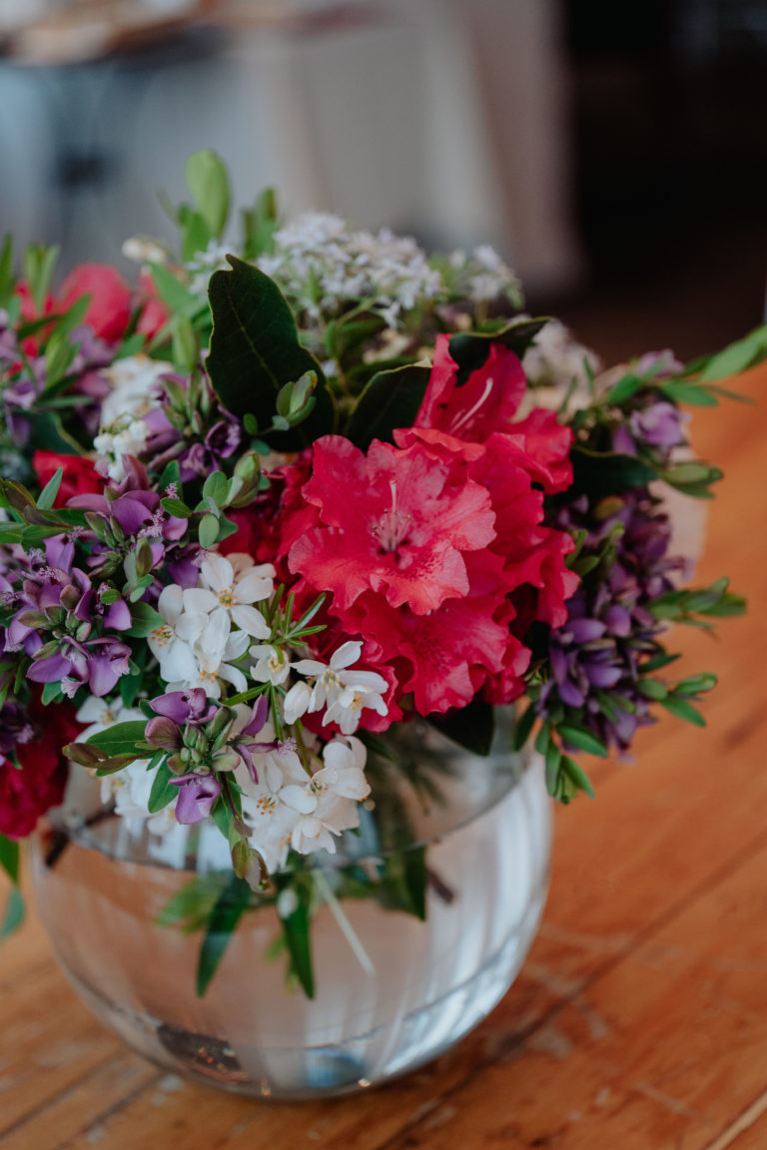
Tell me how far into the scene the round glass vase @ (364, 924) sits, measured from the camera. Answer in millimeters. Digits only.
618
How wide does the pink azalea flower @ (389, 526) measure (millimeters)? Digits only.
53
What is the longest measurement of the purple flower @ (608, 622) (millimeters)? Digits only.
76
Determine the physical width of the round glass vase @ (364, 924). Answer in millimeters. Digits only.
167
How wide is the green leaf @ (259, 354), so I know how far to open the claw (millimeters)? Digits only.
28
